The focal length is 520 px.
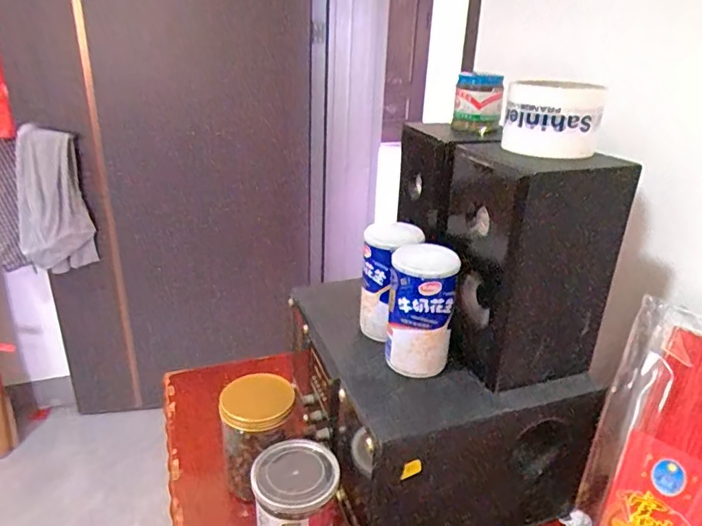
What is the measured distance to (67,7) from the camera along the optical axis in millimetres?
1183

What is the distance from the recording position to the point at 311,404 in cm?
63.6

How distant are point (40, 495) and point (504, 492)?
5.187 ft

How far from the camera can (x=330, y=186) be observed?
75.67 inches

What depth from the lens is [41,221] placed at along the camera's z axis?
152.1 centimetres

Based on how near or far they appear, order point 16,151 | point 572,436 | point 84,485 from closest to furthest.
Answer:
point 572,436 < point 16,151 < point 84,485

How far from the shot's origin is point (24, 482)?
160.3 cm

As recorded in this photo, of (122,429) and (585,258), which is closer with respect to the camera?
(585,258)

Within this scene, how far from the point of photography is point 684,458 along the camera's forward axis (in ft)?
1.491

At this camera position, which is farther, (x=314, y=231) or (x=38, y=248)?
(x=314, y=231)

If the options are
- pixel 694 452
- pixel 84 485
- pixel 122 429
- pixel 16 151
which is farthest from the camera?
pixel 122 429

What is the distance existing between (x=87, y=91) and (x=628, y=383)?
1.542 meters

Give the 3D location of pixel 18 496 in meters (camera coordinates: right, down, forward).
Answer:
(-1.001, 0.702, 1.565)

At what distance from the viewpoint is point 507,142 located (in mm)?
508

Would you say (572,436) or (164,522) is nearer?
(572,436)

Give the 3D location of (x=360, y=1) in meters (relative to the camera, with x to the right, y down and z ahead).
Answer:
(0.029, -0.807, 1.600)

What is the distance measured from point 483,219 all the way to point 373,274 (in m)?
0.131

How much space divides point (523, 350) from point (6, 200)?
5.090ft

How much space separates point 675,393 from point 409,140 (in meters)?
0.380

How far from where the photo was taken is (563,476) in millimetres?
550

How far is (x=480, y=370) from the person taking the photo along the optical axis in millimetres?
521

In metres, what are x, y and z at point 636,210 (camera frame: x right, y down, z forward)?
(0.307, -0.057, 0.558)

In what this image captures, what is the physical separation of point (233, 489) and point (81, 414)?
1.551 meters
